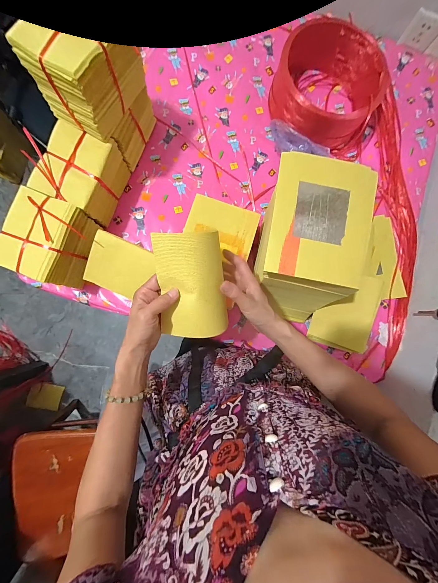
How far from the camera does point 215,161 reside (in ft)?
2.209

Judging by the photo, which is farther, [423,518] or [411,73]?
[411,73]

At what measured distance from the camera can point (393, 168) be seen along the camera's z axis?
71.3 centimetres

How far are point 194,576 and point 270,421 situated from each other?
0.474 feet

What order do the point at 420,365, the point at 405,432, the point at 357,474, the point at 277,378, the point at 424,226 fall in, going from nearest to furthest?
1. the point at 357,474
2. the point at 405,432
3. the point at 277,378
4. the point at 420,365
5. the point at 424,226

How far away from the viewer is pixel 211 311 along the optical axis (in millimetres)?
367

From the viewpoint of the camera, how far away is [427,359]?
0.560 m

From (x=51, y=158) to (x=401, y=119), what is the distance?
0.933 meters

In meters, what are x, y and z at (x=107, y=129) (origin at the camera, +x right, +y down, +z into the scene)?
(-0.221, -0.323, 0.489)

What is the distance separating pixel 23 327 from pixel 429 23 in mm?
1945

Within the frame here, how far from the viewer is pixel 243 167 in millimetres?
669

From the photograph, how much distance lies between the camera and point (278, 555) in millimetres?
153

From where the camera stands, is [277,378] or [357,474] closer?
[357,474]

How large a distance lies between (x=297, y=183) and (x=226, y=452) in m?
0.411

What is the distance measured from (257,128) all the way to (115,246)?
522mm

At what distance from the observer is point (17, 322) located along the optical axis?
126.9cm

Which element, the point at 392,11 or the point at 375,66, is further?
the point at 392,11

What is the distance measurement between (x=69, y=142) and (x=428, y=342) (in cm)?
90.6

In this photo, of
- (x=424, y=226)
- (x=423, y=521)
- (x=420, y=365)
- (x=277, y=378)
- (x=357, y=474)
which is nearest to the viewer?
(x=423, y=521)

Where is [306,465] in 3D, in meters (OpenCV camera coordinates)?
(0.075, 0.151, 0.213)

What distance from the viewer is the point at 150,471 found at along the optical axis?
0.363 meters

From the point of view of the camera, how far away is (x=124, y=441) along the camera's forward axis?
335 millimetres

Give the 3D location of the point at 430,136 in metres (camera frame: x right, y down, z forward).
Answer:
(0.642, -0.470, 0.745)
